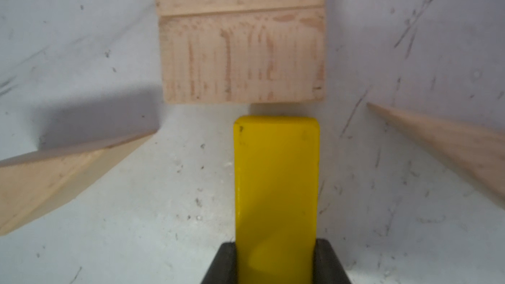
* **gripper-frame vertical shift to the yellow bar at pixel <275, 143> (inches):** up by 1.6
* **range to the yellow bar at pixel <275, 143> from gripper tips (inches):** 1.7
